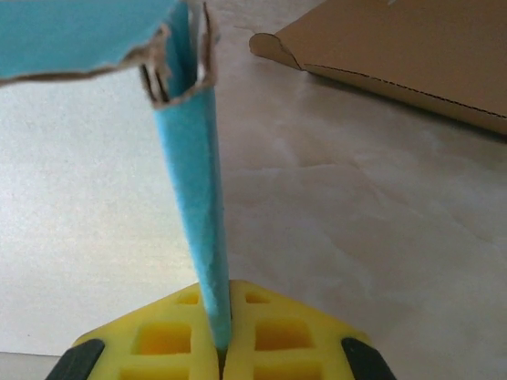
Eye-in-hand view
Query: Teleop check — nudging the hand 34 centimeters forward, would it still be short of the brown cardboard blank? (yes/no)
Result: no
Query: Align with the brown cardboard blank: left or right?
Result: right
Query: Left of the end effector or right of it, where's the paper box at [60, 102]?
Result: left
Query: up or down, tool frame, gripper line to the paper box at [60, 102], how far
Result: 5.5 centimeters up
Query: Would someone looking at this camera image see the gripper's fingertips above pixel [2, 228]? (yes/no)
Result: no
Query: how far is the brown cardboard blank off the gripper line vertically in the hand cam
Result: 3.4 centimeters up
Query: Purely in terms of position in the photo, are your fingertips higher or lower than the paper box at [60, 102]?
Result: lower
